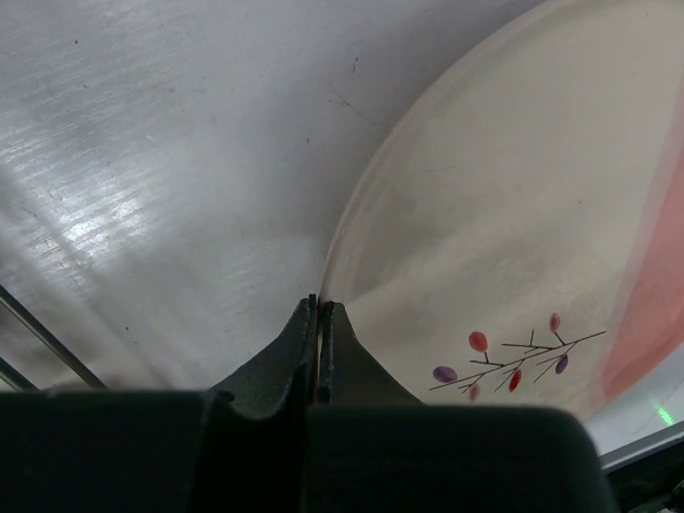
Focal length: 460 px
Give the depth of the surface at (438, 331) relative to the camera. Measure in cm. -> Relative to the camera, the surface at (438, 331) sits at a depth of 21.5 centimetres.
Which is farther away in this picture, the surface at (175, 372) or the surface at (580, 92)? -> In terms of distance to the camera, between the surface at (175, 372) and the surface at (580, 92) the larger belongs to the surface at (175, 372).
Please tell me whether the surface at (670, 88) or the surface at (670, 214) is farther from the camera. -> Out of the surface at (670, 88) and the surface at (670, 214), the one further from the camera is the surface at (670, 214).
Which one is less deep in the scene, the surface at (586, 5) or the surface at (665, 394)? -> In the depth comparison of the surface at (586, 5) and the surface at (665, 394), the closer one is the surface at (586, 5).
